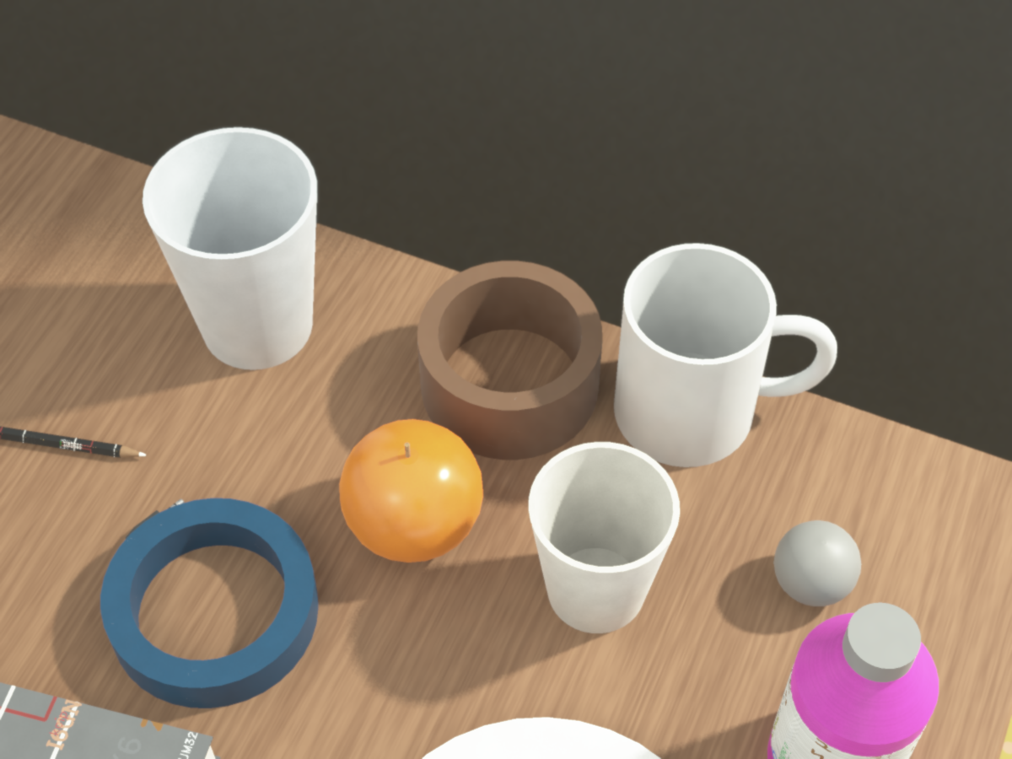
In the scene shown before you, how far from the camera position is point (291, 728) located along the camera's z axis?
0.803 m

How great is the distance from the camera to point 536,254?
4.410 feet

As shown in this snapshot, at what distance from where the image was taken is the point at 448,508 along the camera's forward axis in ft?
2.661

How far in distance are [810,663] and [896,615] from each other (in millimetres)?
46

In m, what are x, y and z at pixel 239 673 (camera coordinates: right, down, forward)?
(-0.127, 0.140, 0.794)

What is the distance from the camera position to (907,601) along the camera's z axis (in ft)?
2.763

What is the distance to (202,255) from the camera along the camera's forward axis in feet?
2.702

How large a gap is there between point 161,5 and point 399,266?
448 mm

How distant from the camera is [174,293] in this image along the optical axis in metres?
0.954

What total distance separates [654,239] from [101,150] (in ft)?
1.446

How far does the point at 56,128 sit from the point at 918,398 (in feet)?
2.590

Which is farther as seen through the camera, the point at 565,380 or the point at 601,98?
the point at 601,98

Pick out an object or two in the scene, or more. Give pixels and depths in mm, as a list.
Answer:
- mug (702,324): 902 mm
- bottle (857,689): 693 mm

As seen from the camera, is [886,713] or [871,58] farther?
[871,58]

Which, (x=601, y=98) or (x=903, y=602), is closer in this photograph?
(x=903, y=602)

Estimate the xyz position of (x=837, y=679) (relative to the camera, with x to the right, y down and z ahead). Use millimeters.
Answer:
(139, 126, 699)

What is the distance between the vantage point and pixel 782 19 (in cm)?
104.9

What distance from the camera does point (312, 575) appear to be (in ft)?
2.702
